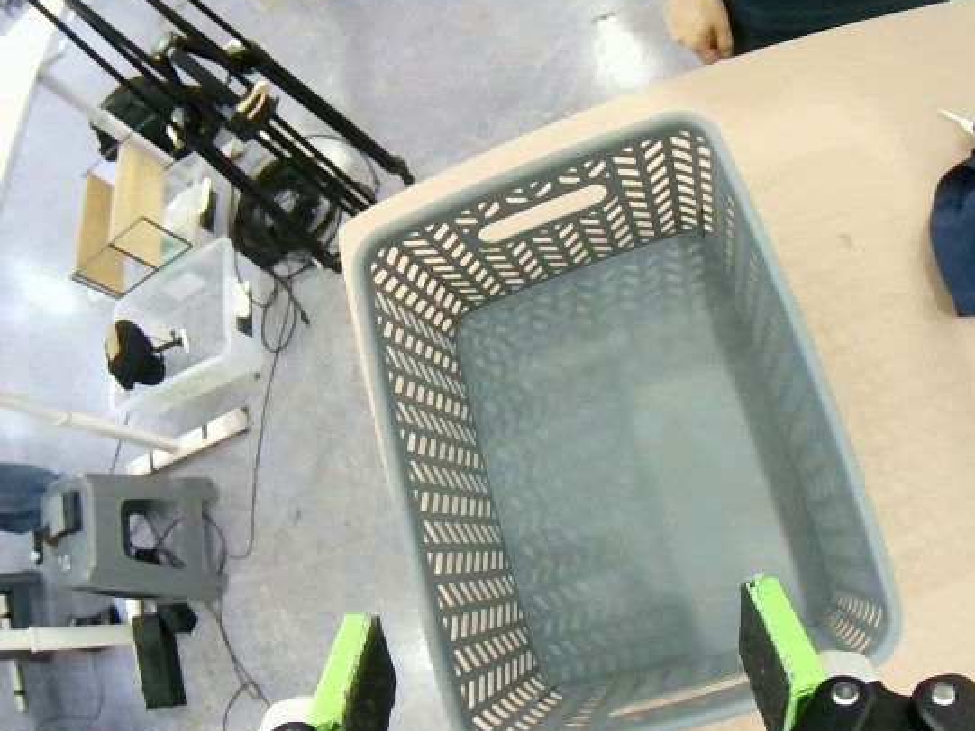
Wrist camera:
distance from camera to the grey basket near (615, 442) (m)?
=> 0.432 m
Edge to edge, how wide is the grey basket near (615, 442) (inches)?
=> 8.7 in
